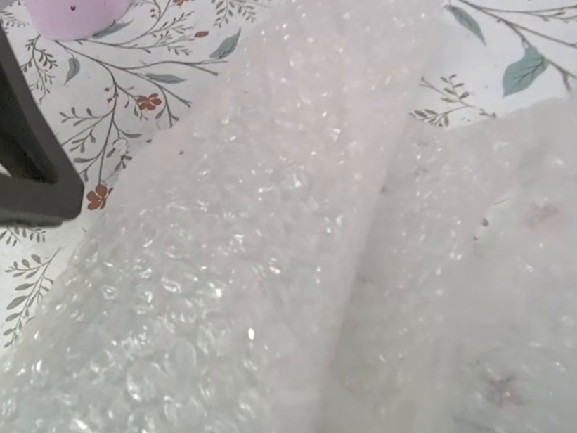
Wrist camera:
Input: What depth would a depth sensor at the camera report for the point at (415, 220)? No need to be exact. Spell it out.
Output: Ten inches
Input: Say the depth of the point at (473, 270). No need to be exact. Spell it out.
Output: Nine inches
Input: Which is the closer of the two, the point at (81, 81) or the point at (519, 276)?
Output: The point at (519, 276)
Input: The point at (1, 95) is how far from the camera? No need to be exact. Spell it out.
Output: Five inches
